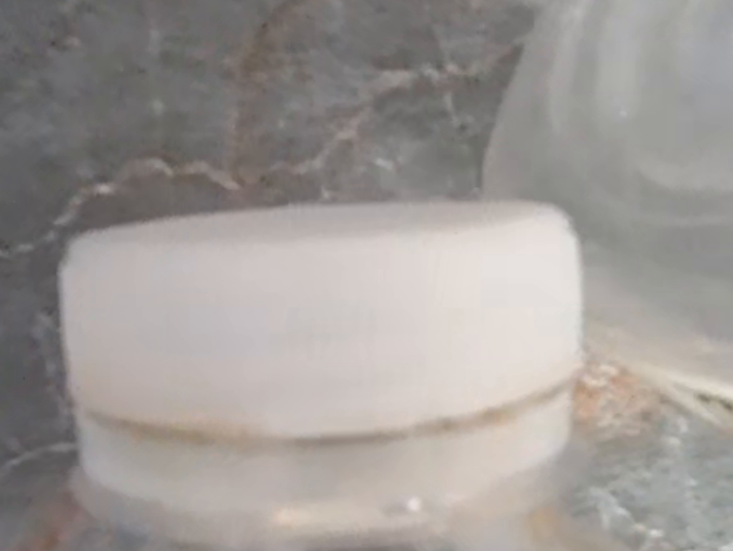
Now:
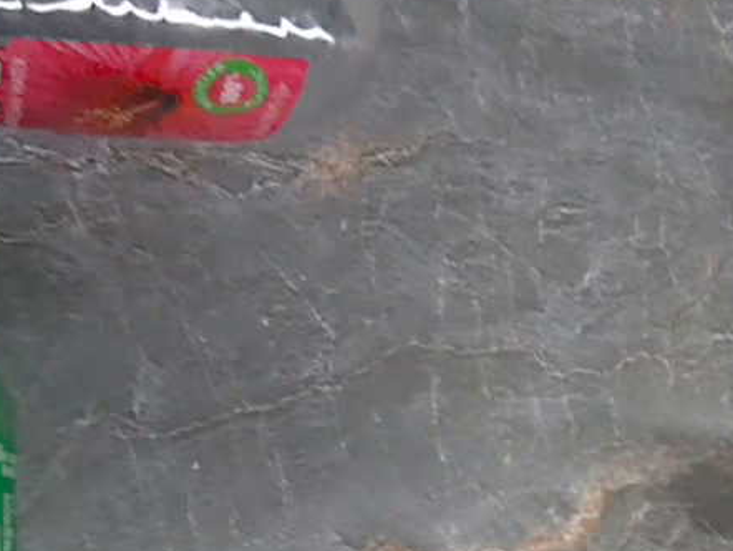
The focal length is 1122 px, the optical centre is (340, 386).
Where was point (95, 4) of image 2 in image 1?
out of view
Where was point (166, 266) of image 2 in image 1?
out of view
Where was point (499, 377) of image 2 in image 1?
out of view
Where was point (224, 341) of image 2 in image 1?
out of view
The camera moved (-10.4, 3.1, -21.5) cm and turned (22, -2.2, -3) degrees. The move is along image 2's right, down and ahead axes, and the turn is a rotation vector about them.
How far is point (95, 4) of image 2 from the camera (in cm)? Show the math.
Same point in image 1: out of view, so can't triangulate
Depth ≈ 22.0 cm
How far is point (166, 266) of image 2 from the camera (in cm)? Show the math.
Same point in image 1: out of view, so can't triangulate
Depth ≈ 28.0 cm
